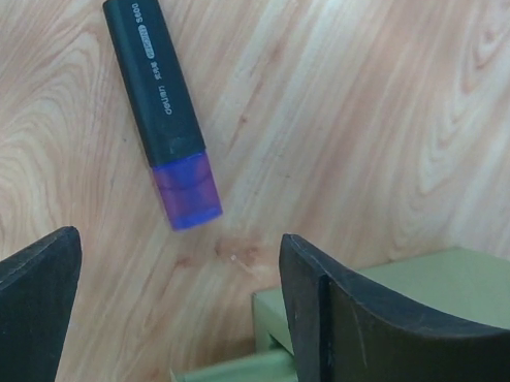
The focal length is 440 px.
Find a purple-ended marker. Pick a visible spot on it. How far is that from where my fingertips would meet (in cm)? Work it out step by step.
Where the fingertips would meet: pixel (178, 242), depth: about 14.9 cm
Purple-ended marker: pixel (168, 126), depth: about 19.2 cm
Forward = object depth - fingertip depth = 19.2 - 14.9 = 4.3 cm
Right of the fingertips: about -0.6 cm
Down from the fingertips: about -4.5 cm
Distance = sqrt(forward^2 + right^2 + down^2) = sqrt(4.3^2 + (-0.6)^2 + (-4.5)^2) = 6.3 cm
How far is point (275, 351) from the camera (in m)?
0.22
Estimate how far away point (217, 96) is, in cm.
21.6
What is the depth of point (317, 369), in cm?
9.9
